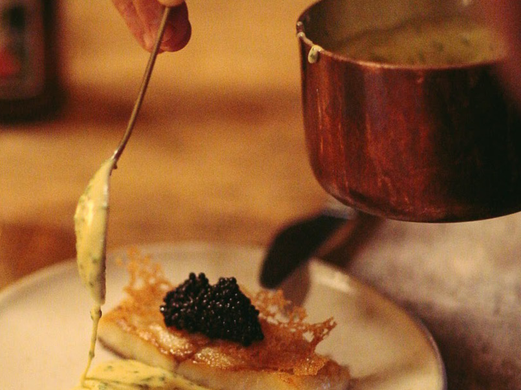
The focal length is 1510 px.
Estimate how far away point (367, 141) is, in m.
0.63
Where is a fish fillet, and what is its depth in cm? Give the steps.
Location: (225, 357)
Edge pixels: (106, 312), (348, 378)
Span in pixels = sqrt((348 - 106)**2 + (378 - 312)**2) = 251 px
True span ~ 11.3 cm
Depth = focal length * true span / span in pixels = 1510 * 11.3 / 251 = 68.0 cm
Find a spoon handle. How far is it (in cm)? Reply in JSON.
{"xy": [159, 29], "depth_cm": 64.2}
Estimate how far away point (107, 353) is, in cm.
70.2
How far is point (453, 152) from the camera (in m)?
0.62
